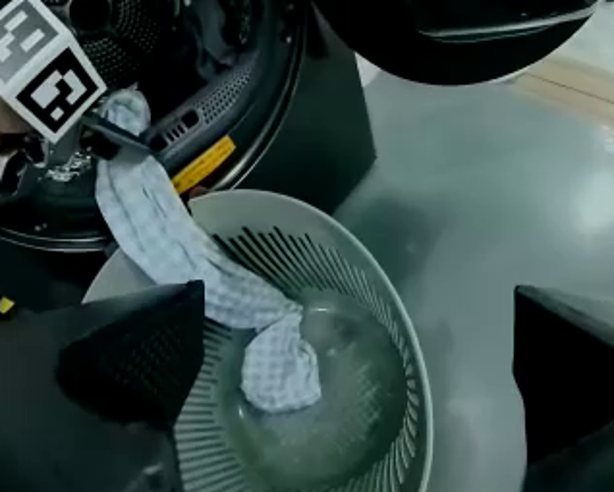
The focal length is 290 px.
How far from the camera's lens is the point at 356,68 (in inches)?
16.19

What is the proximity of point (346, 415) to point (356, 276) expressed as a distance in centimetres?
25.7

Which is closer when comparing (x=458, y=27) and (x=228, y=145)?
(x=458, y=27)

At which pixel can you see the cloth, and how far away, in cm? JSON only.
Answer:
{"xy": [194, 263], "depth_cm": 35.4}

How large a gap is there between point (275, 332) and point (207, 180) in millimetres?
264

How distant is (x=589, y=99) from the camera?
568mm

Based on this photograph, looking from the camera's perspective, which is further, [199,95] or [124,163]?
[199,95]

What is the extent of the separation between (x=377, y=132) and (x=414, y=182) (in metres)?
0.188

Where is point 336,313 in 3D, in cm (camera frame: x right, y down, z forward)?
(4.9, 11.5, 50.8)

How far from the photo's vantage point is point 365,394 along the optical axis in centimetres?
44.6

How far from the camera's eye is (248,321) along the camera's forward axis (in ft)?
1.501

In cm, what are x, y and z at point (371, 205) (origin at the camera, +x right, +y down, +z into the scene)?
(13.0, -7.9, 57.7)

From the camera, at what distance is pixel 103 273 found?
1.008ft

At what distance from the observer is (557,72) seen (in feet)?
2.221

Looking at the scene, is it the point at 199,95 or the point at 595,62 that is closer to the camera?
the point at 199,95

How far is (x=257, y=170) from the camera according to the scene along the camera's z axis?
409 mm

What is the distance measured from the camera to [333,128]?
46.0 centimetres

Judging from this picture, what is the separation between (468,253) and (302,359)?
32.4cm
